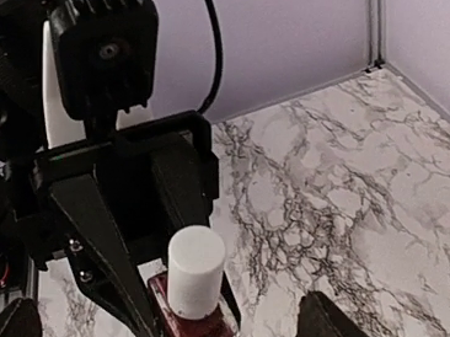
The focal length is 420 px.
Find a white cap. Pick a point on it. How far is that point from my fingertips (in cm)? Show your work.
Where the fingertips would meet: pixel (168, 320), depth: about 9.4 cm
White cap: pixel (197, 251), depth: about 10.8 cm
Forward = object depth - fingertip depth = 10.8 - 9.4 = 1.4 cm
Right of the fingertips: about 0.8 cm
Down from the fingertips: about -1.3 cm
Straight-line distance = sqrt(forward^2 + right^2 + down^2) = sqrt(1.4^2 + 0.8^2 + (-1.3)^2) = 2.1 cm
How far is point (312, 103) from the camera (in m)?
0.747
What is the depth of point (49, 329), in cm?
50.0
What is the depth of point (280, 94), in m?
0.850
